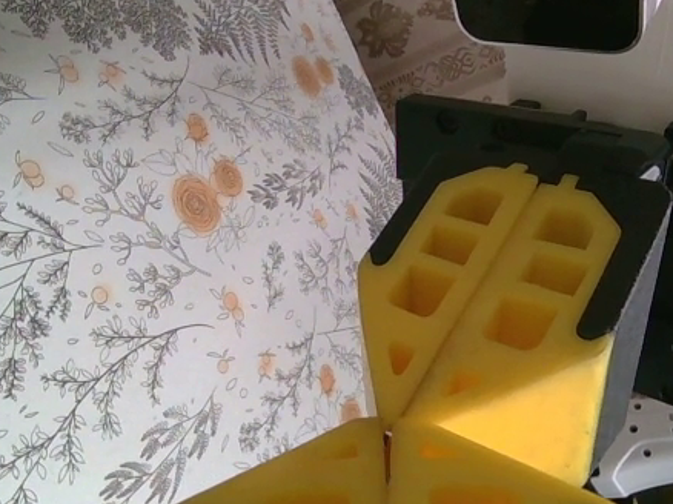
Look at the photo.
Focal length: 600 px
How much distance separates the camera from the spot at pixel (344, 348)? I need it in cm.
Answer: 48.1 cm
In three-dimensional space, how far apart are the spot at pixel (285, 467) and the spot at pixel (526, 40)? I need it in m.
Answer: 0.102 m
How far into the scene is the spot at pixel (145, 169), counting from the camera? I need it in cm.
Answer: 35.8 cm
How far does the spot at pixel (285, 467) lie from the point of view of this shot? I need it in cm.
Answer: 7.6 cm
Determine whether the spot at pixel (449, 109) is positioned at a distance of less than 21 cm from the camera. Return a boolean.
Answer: true
